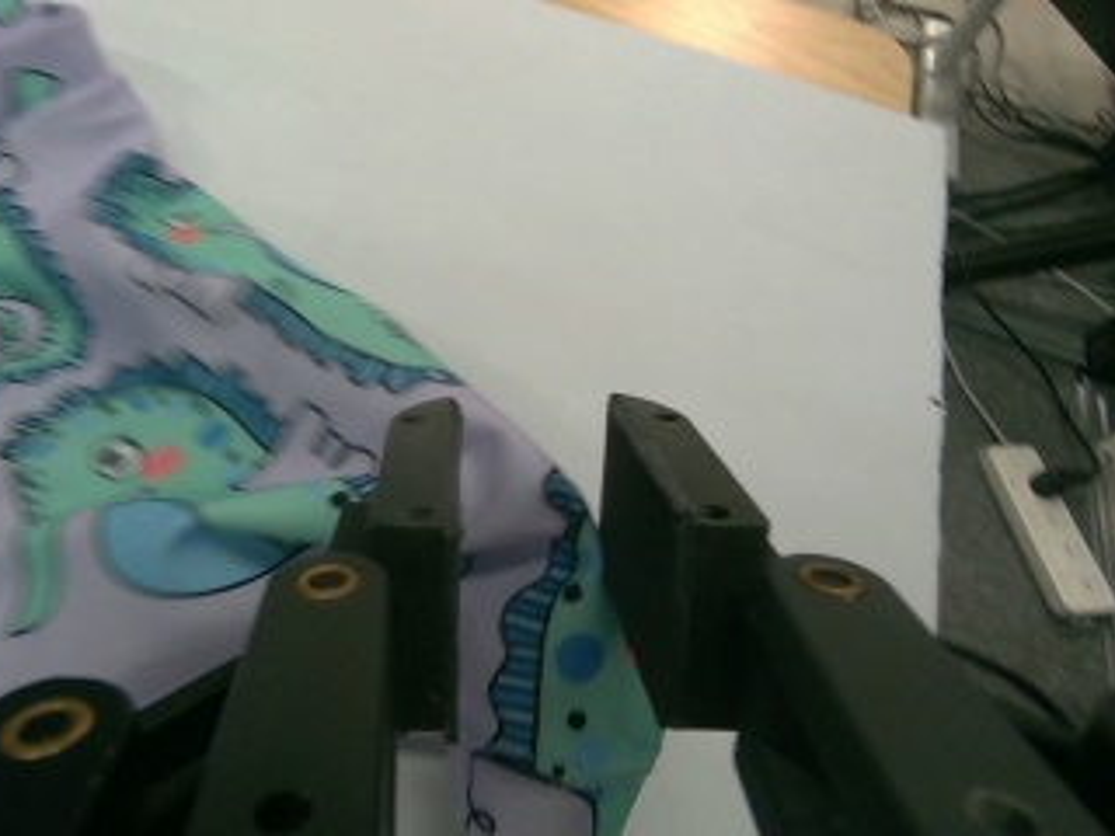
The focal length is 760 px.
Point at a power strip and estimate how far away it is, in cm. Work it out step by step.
Pixel: (1050, 524)
Edges: (1001, 442), (1089, 617)
Span in the image = sqrt((1089 - 1001)^2 + (617 - 442)^2) = 196 px
Physical span: about 20.2 cm
Distance from the camera = focal length * physical span / span in the image = 760 * 20.2 / 196 = 78.3 cm
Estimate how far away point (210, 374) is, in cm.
16.5
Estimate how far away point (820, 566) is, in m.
0.073
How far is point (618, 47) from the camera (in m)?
0.259
